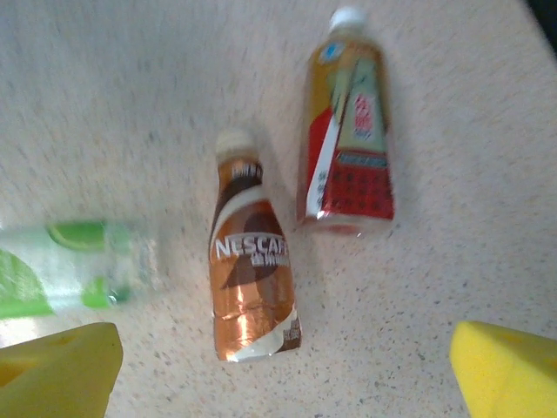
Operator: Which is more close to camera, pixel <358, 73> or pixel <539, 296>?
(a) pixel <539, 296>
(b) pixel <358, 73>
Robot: b
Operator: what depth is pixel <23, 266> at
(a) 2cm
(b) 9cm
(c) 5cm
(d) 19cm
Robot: d
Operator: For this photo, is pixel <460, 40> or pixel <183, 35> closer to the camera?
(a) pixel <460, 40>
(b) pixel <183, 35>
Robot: b
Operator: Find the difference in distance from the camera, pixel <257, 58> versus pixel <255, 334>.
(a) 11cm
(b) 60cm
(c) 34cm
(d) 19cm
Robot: a
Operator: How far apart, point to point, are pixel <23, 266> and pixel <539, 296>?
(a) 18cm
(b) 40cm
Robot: b
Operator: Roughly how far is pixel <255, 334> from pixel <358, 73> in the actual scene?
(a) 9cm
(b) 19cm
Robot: b
